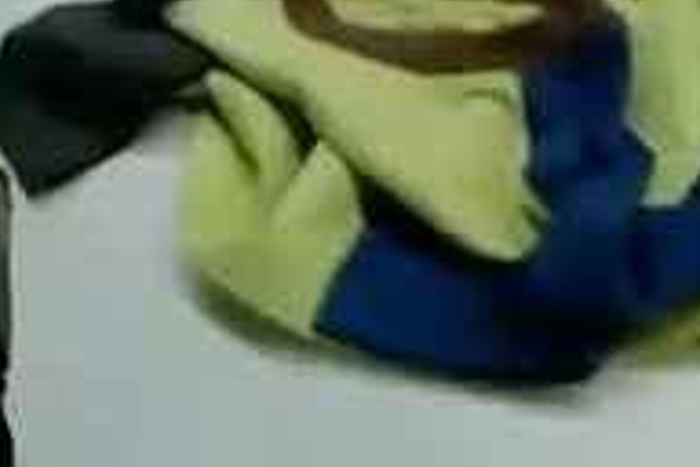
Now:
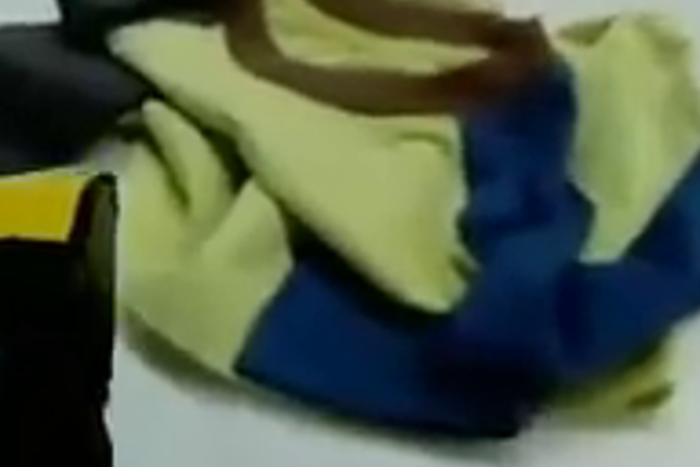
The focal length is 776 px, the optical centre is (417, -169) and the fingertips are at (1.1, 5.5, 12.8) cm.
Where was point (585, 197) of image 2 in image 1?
[644, 144]
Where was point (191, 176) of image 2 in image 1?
[258, 143]
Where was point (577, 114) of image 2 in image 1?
[632, 65]
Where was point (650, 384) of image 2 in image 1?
out of view
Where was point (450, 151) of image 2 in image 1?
[512, 106]
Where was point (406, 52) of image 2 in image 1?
[463, 11]
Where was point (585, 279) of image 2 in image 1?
[648, 222]
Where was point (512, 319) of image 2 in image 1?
[584, 266]
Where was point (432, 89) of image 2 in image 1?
[491, 46]
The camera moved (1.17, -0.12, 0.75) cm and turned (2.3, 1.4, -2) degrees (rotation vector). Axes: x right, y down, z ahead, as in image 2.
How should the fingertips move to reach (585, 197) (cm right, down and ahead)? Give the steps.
Same point in image 1: (644, 144)
Lens distortion: too large to triangulate
Depth ≈ 21.6 cm
Right of the camera ≈ 5.2 cm
Down from the camera ≈ 11.2 cm
From the fingertips = (right, down, depth) − fingertips = (5.2, 11.2, 21.6) − (1.1, 5.5, 12.8) = (4.1, 5.7, 8.8) cm
Between the fingers? no
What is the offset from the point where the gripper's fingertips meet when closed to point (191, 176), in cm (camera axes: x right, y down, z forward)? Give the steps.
Same point in image 1: (258, 143)
Lens distortion: too large to triangulate
Depth ≈ 24.0 cm
Right of the camera ≈ -7.8 cm
Down from the camera ≈ 11.9 cm
From the fingertips = (right, down, depth) − fingertips = (-7.8, 11.9, 24.0) − (1.1, 5.5, 12.8) = (-8.9, 6.4, 11.2) cm
Between the fingers? no
